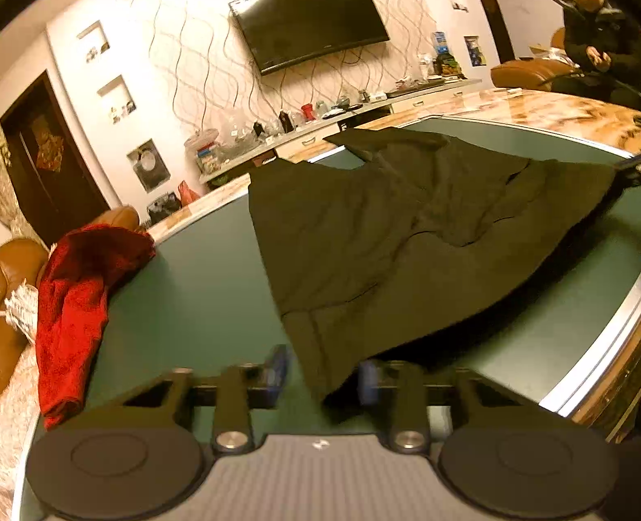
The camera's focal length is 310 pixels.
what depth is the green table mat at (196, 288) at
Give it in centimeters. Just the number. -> 33.7
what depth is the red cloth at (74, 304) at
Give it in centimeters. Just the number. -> 35.7
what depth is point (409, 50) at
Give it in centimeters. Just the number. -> 210.2
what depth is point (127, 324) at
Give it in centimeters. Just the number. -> 33.8
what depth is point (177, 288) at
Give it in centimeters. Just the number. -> 36.0
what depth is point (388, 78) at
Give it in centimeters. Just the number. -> 217.5
